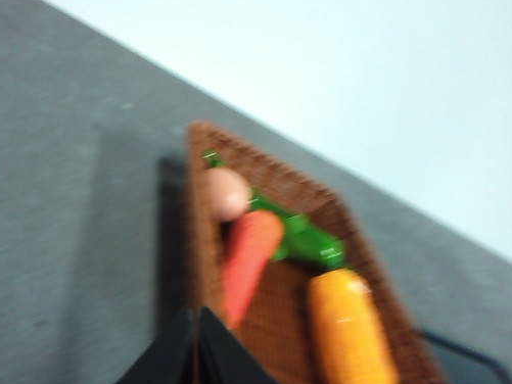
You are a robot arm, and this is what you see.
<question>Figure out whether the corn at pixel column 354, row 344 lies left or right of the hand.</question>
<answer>right</answer>
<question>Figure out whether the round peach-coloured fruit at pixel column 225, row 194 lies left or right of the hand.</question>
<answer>right</answer>
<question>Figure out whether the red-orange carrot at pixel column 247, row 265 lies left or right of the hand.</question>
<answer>right</answer>
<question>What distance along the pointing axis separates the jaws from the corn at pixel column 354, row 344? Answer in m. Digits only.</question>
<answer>0.158</answer>
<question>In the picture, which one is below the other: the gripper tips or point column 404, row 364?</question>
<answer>point column 404, row 364</answer>
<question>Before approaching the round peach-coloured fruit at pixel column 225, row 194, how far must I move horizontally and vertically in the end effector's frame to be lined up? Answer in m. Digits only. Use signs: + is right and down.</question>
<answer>(0.024, 0.057)</answer>
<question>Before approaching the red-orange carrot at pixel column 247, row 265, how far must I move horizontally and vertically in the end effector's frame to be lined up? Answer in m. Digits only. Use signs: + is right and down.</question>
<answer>(0.036, 0.083)</answer>
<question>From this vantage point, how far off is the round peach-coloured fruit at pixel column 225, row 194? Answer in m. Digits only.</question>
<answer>0.398</answer>
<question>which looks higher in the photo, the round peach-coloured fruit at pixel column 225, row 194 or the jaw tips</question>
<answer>the round peach-coloured fruit at pixel column 225, row 194</answer>
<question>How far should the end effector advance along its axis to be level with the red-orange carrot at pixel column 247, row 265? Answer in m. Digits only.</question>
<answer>0.192</answer>
